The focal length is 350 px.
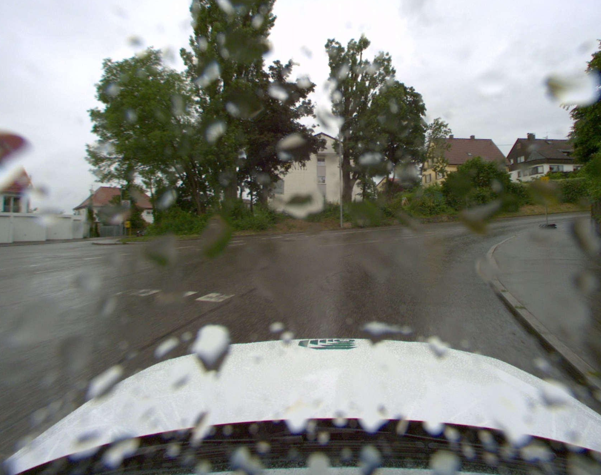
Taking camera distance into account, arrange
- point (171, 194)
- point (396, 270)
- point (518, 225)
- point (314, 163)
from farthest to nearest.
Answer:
point (314, 163), point (171, 194), point (518, 225), point (396, 270)

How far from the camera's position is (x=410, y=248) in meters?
12.7

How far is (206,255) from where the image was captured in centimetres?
1202

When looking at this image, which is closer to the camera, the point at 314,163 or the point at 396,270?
the point at 396,270

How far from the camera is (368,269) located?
336 inches

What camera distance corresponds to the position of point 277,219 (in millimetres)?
24933

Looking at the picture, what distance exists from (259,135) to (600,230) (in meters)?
18.9

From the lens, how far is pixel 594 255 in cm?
878

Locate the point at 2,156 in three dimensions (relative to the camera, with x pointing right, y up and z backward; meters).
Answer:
(-36.29, 9.97, -44.04)

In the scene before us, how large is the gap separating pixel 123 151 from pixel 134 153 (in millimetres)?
2702

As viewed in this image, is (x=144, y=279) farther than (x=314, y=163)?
No

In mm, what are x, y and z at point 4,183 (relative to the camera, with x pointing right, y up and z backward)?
(-33393, 6143, -41099)

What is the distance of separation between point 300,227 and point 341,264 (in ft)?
50.3

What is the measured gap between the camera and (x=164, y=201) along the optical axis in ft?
112

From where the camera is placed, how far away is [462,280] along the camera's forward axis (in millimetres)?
7185

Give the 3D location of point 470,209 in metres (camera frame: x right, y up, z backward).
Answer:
(16.74, 2.73, -32.88)

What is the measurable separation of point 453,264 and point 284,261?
463 centimetres

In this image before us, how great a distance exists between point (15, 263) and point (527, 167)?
68.8m

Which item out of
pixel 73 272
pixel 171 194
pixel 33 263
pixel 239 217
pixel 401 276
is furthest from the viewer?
pixel 171 194

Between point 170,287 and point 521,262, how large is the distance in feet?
26.3

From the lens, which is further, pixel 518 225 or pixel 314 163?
pixel 314 163

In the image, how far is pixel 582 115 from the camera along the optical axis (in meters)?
18.0

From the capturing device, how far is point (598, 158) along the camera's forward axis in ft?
26.6
